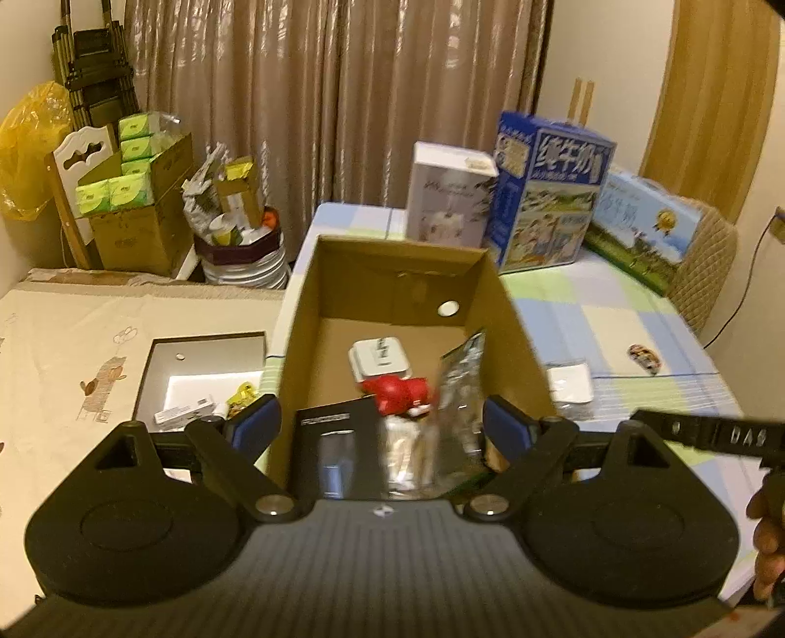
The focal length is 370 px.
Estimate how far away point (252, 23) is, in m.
1.115
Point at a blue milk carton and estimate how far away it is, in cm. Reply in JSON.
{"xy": [545, 192], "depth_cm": 54.9}
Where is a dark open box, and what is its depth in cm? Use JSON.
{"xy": [206, 372], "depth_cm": 71.1}
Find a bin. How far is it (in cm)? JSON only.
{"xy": [241, 245], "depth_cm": 105.7}
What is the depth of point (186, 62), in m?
1.186
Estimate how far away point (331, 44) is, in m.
1.157
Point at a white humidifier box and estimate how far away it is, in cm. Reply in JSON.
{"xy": [449, 196], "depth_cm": 56.2}
